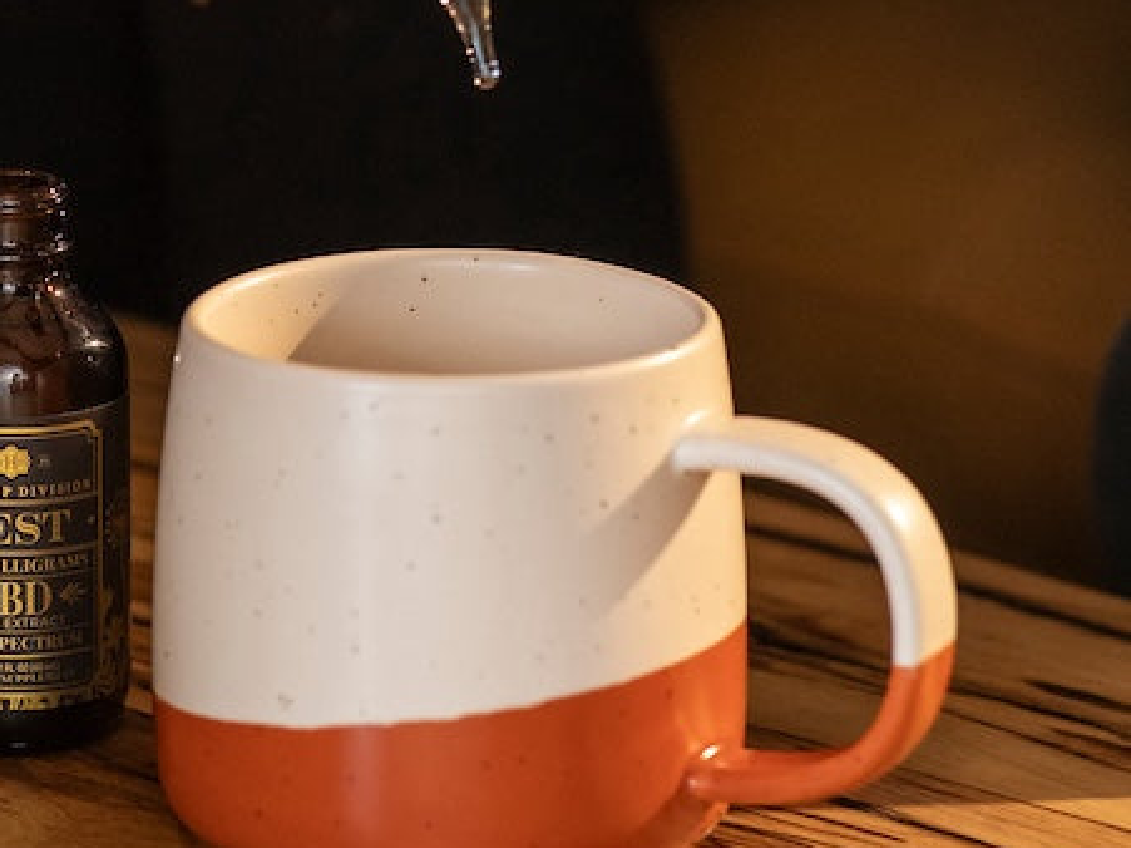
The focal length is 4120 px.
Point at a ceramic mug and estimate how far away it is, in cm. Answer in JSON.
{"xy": [485, 573], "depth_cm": 60.1}
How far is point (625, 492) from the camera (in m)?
0.606
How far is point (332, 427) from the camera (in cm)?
60.2
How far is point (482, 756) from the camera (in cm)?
60.6
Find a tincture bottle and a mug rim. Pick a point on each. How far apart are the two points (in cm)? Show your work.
Tincture bottle: pixel (13, 485), depth: about 65.8 cm
Mug rim: pixel (450, 254), depth: about 66.2 cm
Gap in the image plane: about 7.9 cm
Depth gap = 66.2 - 65.8 = 0.4 cm
Straight-line distance = sqrt(gap in the image plane^2 + depth gap^2) = sqrt(7.9^2 + 0.4^2) = 7.9 cm
